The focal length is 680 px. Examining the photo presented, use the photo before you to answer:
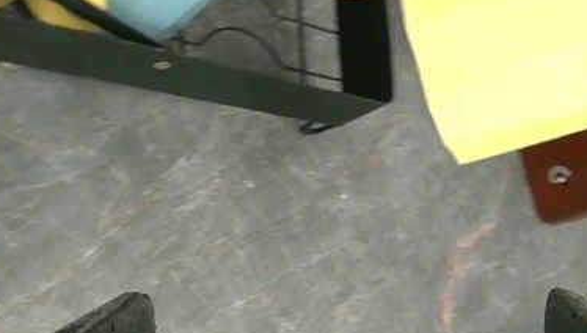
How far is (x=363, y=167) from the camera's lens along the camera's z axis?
0.511 meters

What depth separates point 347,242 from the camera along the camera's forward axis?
48.5 cm

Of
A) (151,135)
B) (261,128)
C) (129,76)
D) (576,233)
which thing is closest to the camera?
(129,76)

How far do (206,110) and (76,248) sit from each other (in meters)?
0.122

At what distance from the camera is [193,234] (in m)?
0.415

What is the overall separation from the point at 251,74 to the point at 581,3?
205mm

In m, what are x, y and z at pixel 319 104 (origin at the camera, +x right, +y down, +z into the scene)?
(0.017, -0.038, 0.425)

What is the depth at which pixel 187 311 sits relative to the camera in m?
0.399

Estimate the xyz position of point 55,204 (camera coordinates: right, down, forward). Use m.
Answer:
(-0.125, 0.021, 0.370)

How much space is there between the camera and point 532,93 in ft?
0.704

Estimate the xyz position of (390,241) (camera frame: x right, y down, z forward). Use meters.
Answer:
(0.074, 0.057, 0.509)

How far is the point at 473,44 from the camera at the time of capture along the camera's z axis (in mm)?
213

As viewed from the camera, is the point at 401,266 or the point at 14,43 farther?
the point at 401,266

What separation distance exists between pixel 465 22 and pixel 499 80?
2.1 centimetres

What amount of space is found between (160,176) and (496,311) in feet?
1.047

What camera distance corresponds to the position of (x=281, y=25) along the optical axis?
482mm

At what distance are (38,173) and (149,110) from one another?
3.05 inches

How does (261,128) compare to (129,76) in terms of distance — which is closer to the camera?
(129,76)

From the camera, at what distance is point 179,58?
0.353 m

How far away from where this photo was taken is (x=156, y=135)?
0.416 metres

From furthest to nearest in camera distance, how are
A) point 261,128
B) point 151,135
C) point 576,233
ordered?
point 576,233, point 261,128, point 151,135

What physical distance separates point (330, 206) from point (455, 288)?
0.140 meters
